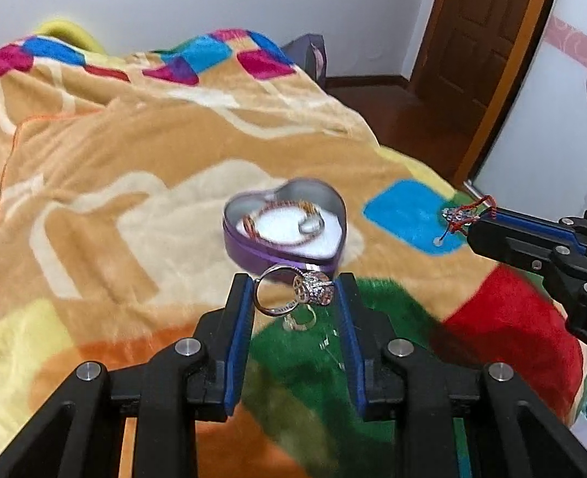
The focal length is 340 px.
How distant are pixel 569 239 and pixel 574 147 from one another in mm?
1083

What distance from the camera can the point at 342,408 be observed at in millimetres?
188

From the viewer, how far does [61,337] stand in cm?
16.1

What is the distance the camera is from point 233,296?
10.6cm

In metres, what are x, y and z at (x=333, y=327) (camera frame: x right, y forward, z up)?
(0.028, 0.229, -0.063)

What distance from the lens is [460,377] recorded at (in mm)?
72

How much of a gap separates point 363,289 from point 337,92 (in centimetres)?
184.8

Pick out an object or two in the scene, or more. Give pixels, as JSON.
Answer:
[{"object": "ring", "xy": [300, 289]}]

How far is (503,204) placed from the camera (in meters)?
1.142

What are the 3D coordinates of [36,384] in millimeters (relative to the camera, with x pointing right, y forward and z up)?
(-141, 133, -87)

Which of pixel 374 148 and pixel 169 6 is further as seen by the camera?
pixel 169 6

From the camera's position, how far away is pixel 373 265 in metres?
0.269

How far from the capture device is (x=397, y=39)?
1809 mm

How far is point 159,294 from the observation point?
0.231 meters

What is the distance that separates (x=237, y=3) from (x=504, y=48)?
1406mm

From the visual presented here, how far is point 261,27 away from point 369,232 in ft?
4.832

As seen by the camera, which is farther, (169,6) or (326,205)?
(169,6)

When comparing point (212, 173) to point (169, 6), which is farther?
point (169, 6)
